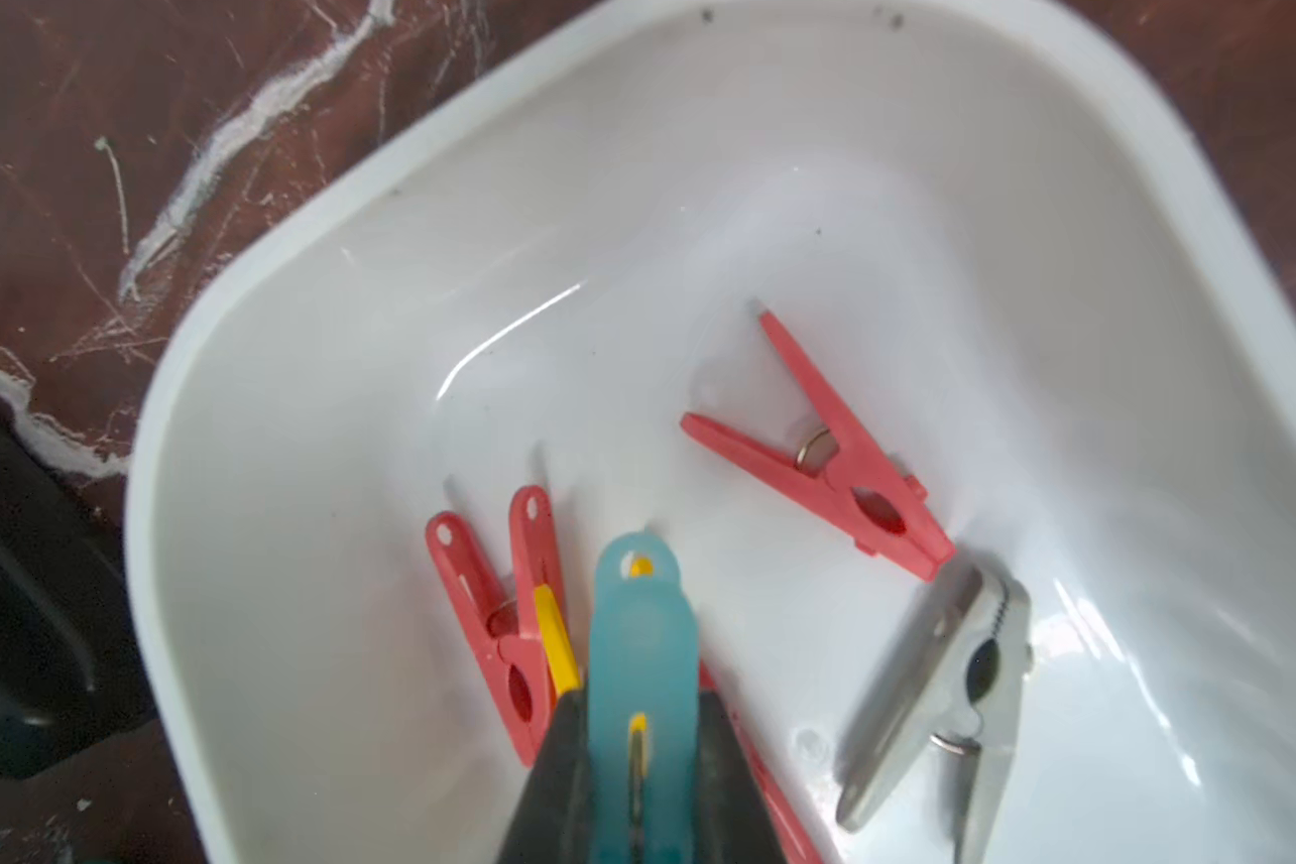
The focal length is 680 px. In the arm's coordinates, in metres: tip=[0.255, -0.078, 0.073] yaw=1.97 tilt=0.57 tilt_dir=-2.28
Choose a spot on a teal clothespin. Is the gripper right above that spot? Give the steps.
Teal clothespin: at (644, 652)
Going straight down, the gripper lands at: (640, 726)
Offset right in the picture: about 0.004 m
Offset up in the picture: about 0.016 m
Picture right, in the arm's axes = (cos(yaw), sin(yaw)) = (cos(1.97), sin(1.97)) = (-0.389, 0.921)
Picture up, in the arm's axes = (-sin(yaw), cos(yaw)) = (-0.921, -0.389)
Move = offset right * picture right + offset up * picture up = 0.004 * (-0.389, 0.921) + 0.016 * (-0.921, -0.389) = (-0.016, -0.003) m
Goal = tip + move = (0.255, -0.078) + (-0.016, -0.003) = (0.239, -0.081) m
Distance to move = sqrt((-0.016)^2 + (-0.003)^2) = 0.016 m
Lined up (within 0.02 m)? 0.016 < 0.02, so yes
